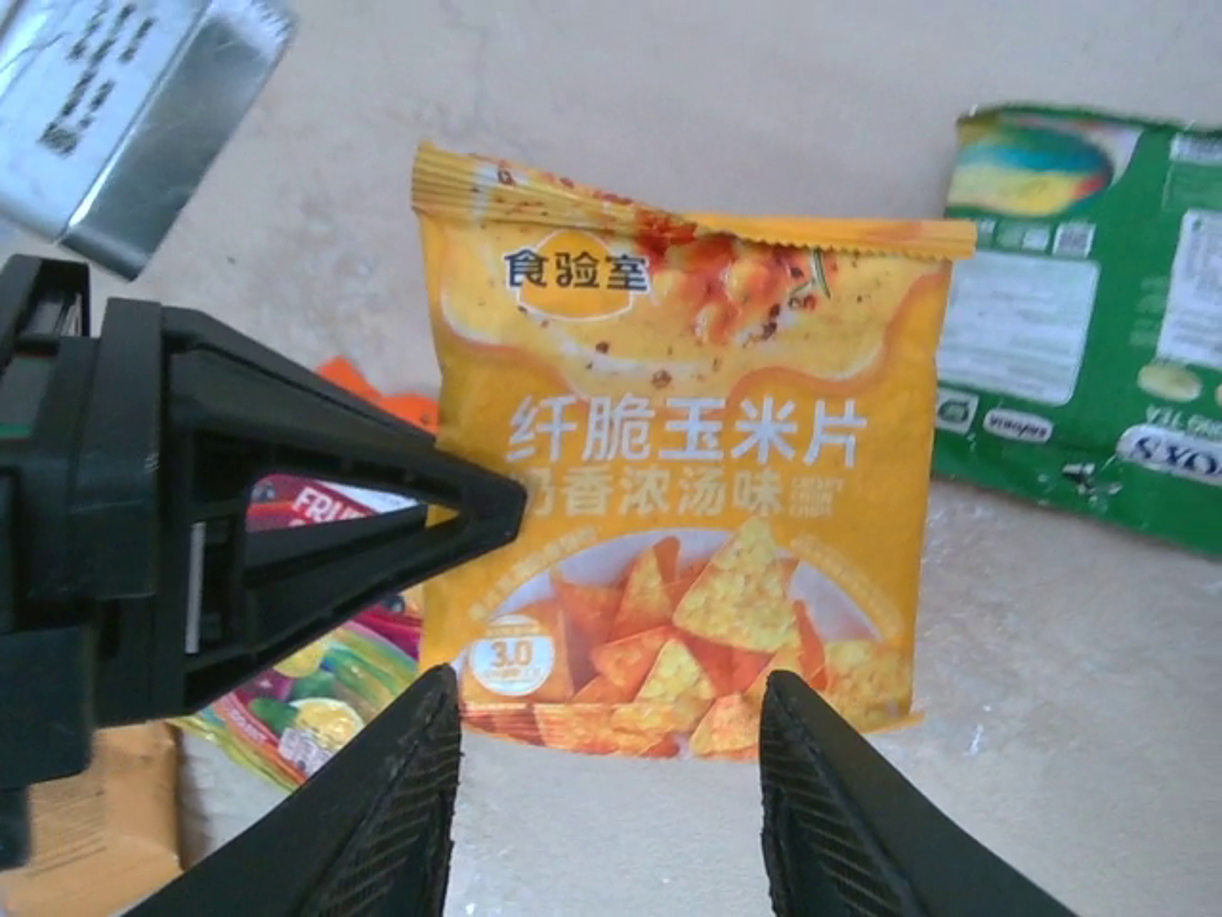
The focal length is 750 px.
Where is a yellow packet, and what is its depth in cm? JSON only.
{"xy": [701, 390], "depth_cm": 17.9}
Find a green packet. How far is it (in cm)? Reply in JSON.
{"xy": [1079, 354], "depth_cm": 26.6}
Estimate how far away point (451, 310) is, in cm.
16.3
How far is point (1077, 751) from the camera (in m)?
0.246
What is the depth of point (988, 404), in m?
0.271
